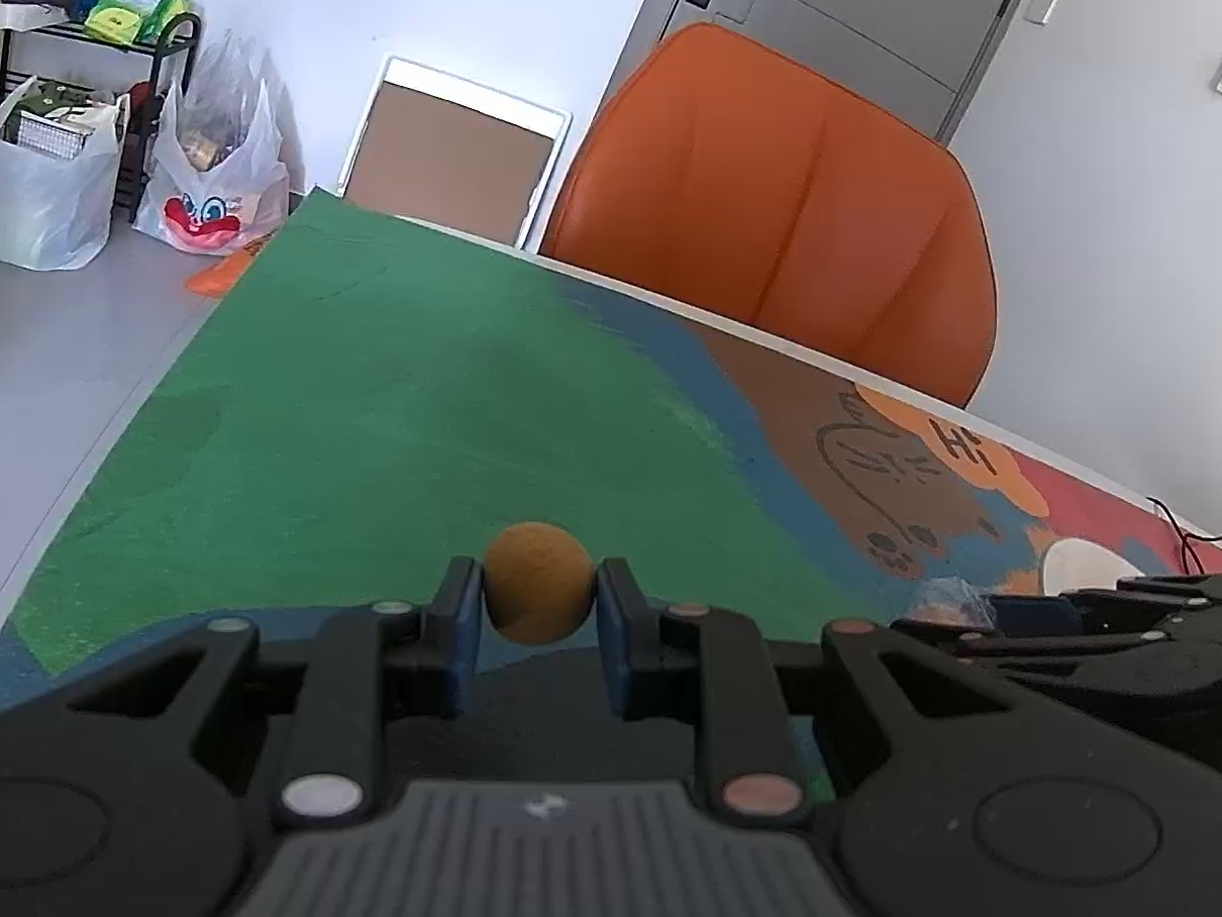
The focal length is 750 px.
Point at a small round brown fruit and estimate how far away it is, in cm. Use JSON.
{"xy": [538, 570], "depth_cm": 13.3}
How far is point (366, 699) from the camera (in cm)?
7.6
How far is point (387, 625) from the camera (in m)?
0.10
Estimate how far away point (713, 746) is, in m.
0.07
